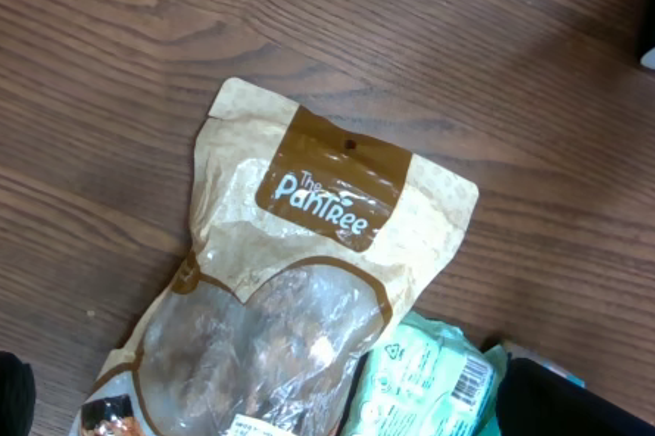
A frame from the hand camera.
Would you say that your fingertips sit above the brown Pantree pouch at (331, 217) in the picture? No.
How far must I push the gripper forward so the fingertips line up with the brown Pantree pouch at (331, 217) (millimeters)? Approx. 154 millimetres.
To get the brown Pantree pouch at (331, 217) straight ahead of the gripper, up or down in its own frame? Down.
